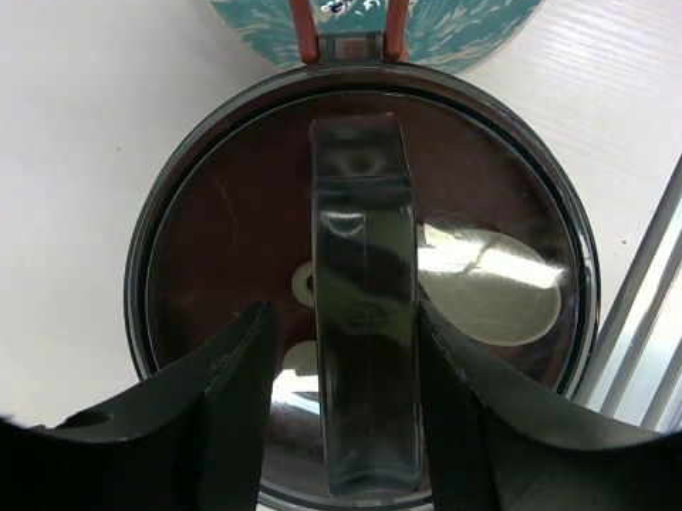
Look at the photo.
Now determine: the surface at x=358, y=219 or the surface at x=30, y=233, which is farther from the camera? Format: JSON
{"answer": "surface at x=30, y=233"}
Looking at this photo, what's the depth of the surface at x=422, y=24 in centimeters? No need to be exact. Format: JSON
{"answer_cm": 30}
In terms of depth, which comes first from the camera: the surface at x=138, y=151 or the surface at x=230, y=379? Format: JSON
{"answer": "surface at x=230, y=379"}
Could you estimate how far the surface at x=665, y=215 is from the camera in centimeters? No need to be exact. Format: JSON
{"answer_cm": 34}
